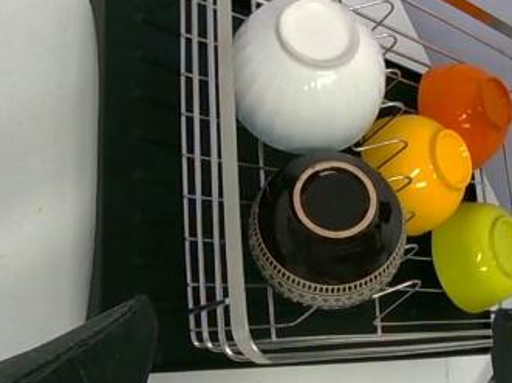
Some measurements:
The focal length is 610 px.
Q1. If a spotlight crossed the photo starting at the left edge, would it light the lime green bowl at pixel x=480, y=254 after or before lighting the centre?
A1. after

Q2. Does the left half of the photo contain more or less of the lime green bowl at pixel x=480, y=254 than the right half?
A2. less

